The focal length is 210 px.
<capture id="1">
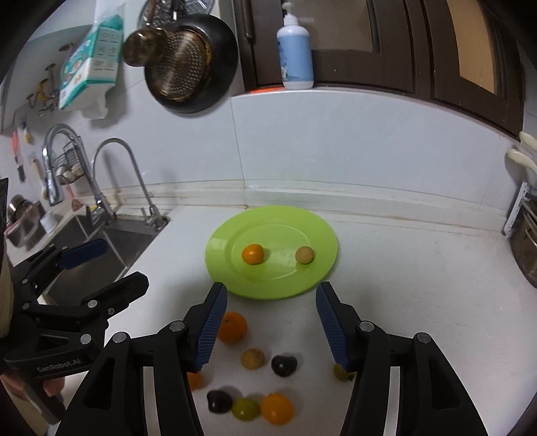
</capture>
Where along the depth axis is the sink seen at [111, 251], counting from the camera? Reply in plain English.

Maybe 42 centimeters.

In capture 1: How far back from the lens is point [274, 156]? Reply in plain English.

Somewhere near 39 centimeters.

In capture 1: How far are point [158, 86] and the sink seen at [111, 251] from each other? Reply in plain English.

They're about 41 centimeters apart.

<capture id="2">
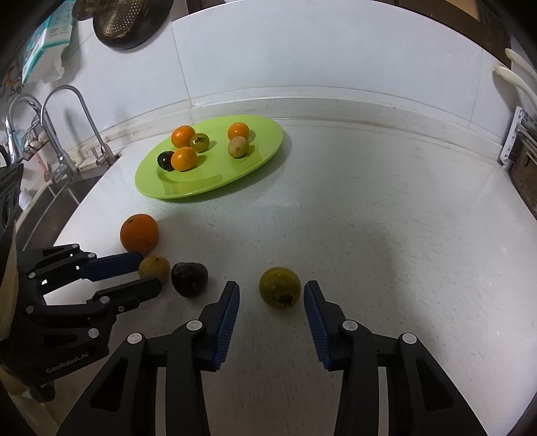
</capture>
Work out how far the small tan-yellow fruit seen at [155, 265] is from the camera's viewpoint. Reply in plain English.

Roughly 14 centimeters.

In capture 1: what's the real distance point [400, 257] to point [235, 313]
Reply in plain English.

About 28 centimeters.

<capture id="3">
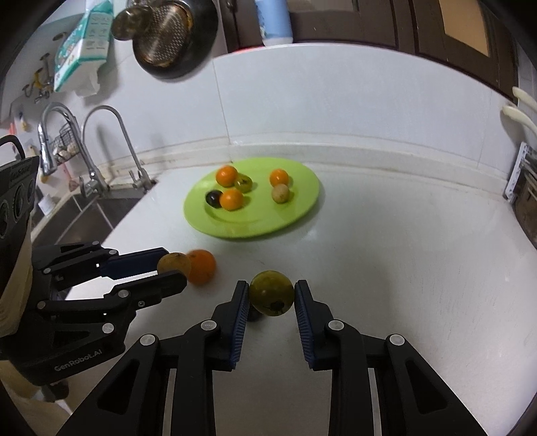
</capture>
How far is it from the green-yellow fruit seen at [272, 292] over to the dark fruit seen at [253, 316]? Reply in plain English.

Somewhere around 9 centimeters.

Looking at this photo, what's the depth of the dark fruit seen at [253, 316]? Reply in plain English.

I'd estimate 18 centimeters.

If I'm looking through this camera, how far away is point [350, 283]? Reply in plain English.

Maybe 20 centimeters.

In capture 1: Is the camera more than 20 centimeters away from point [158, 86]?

yes

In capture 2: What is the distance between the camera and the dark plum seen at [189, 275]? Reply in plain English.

Around 13 centimeters.

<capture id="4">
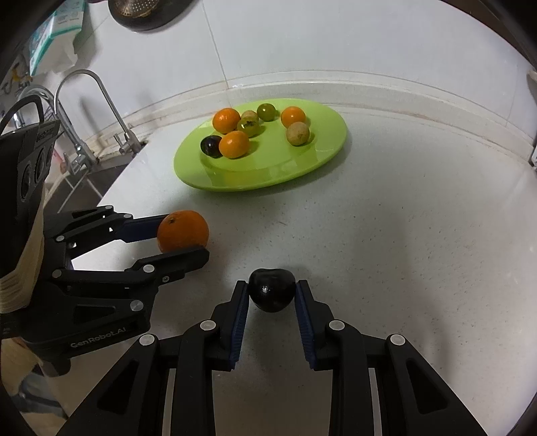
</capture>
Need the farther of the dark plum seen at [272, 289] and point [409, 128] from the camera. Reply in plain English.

Point [409, 128] is further.

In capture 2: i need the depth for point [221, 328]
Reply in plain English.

Maybe 8 centimeters.

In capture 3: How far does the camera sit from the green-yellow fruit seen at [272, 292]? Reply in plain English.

It's about 11 centimeters away.

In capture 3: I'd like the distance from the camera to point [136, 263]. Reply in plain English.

Its depth is about 13 centimeters.

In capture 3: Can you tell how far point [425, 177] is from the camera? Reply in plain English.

Around 33 centimeters.

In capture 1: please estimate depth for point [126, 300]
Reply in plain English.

Maybe 10 centimeters.

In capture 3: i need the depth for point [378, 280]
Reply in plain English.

It's about 20 centimeters away.

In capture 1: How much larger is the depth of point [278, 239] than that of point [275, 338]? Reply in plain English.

14 centimeters, approximately.

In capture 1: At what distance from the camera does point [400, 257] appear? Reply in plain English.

Point [400, 257] sits about 30 centimeters away.

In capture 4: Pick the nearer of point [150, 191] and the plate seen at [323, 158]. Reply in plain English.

Looks like the plate seen at [323, 158].

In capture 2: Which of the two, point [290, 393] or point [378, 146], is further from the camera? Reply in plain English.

It's point [378, 146].

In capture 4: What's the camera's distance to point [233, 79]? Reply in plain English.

Roughly 30 centimeters.

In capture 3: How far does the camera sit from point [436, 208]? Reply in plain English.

Roughly 26 centimeters from the viewpoint.

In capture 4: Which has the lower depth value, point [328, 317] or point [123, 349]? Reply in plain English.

That would be point [328, 317].

